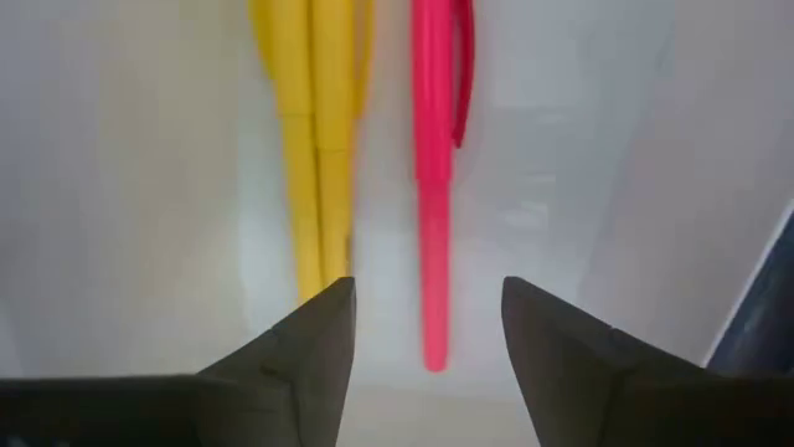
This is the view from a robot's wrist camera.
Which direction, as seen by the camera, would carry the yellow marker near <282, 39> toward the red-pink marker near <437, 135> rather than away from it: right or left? right
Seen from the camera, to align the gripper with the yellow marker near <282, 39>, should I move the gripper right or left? left
